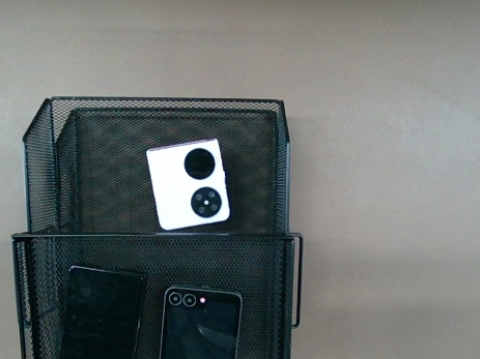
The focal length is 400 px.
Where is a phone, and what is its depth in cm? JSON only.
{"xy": [105, 297], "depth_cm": 37.3}
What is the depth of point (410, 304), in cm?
51.7
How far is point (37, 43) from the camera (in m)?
0.473
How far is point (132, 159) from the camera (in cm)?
48.9
